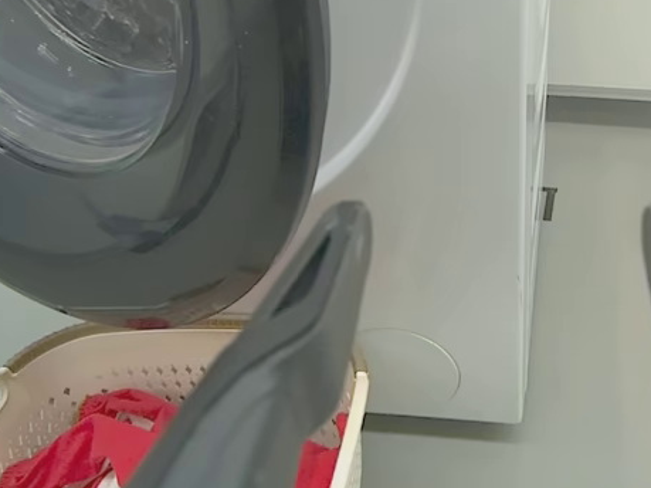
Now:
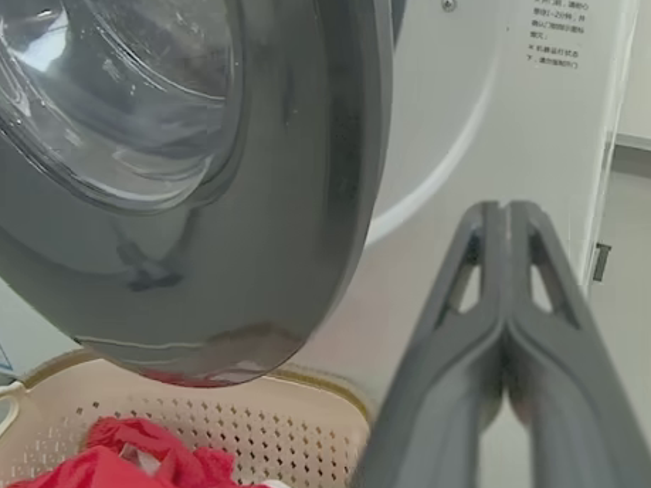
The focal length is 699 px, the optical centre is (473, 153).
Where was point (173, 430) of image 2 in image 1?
[161, 396]
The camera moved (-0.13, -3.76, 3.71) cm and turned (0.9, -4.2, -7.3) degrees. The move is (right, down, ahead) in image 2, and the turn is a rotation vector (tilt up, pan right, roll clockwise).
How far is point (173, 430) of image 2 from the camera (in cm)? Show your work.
Match in image 1: (161, 396)
Lens distortion: small
Corrected for the turn = (161, 396) rotated by (-0.9, 4.2, 7.3) degrees = (191, 363)
Shift in y = 363 − 430 = -67 px
Pixels from centre = 363 − 153 = 210 px
Depth = (focal length × move down − pixels from centre × move ahead) ÷ shift = (699 × (-3.76) − 210 × 3.71) ÷ (-67) = (-2628.24 − 779.1) ÷ (-67) = -3407.34 ÷ (-67) = 50.9 cm
